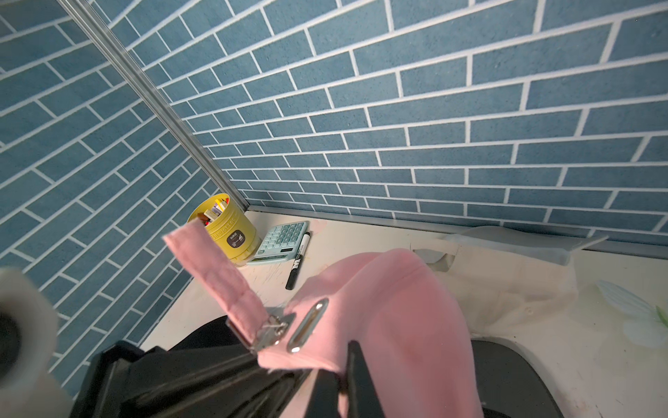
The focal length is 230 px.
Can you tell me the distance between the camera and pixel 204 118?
60.9 cm

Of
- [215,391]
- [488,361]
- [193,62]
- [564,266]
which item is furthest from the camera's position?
[193,62]

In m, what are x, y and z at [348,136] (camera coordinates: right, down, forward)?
(0.023, -0.146, 0.460)

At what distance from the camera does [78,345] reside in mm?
544

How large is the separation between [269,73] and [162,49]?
270mm

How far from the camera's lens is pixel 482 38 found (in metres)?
0.278

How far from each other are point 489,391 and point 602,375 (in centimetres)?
13.7

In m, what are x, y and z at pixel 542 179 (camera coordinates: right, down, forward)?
(0.320, -0.055, 0.365)

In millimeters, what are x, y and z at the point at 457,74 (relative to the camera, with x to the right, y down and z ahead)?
(162, -178, 315)

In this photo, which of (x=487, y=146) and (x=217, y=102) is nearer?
(x=487, y=146)

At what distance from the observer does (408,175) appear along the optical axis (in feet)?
1.534

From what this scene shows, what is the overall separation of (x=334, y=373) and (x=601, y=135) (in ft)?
1.403

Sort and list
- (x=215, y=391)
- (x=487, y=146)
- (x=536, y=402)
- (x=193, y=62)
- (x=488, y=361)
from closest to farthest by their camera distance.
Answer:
1. (x=215, y=391)
2. (x=536, y=402)
3. (x=488, y=361)
4. (x=487, y=146)
5. (x=193, y=62)

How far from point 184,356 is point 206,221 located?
1.829ft

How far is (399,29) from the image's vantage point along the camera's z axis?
305mm

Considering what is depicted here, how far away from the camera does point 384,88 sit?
0.366m

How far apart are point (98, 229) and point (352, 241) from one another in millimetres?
608

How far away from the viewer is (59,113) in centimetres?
49.5

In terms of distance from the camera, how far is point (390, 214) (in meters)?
0.571

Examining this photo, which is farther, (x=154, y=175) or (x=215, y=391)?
(x=154, y=175)

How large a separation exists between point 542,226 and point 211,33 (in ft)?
2.237

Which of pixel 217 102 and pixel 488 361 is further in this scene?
pixel 217 102

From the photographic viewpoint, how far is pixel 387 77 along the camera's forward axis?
1.160 feet
